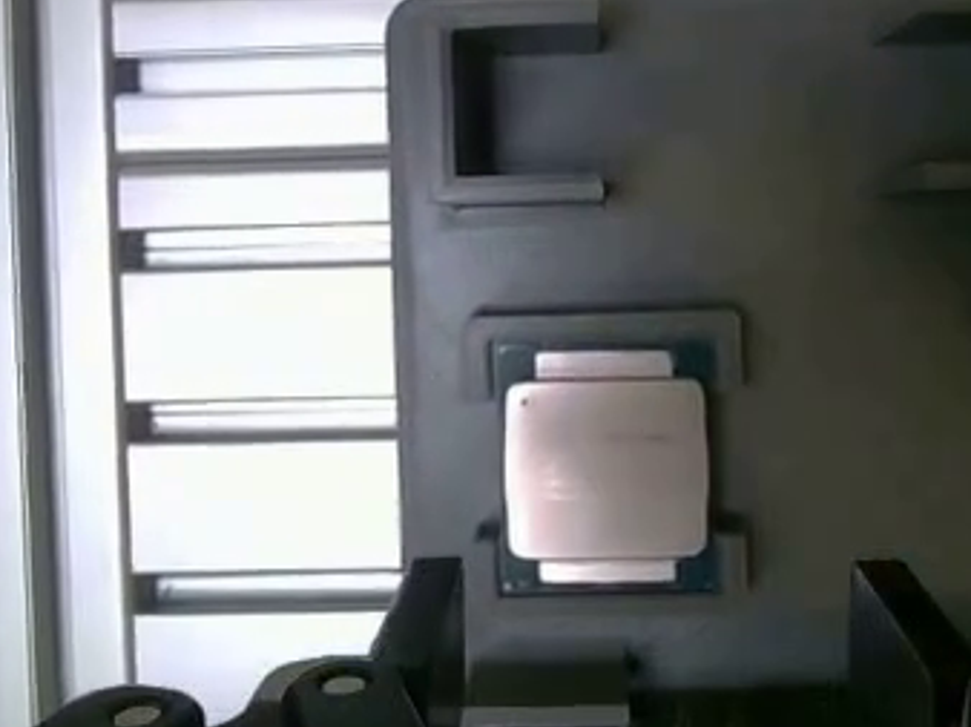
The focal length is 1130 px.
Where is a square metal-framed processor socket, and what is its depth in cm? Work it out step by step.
Pixel: (604, 455)
Edge pixels: (504, 479), (708, 479)
Apparent span = 708 - 504 = 204 px
True span ≈ 4.2 cm
Depth = focal length * true span / apparent span = 1130 * 4.2 / 204 = 23.3 cm
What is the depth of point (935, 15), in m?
0.216
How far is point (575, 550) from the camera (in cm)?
23.3
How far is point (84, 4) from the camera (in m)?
0.255
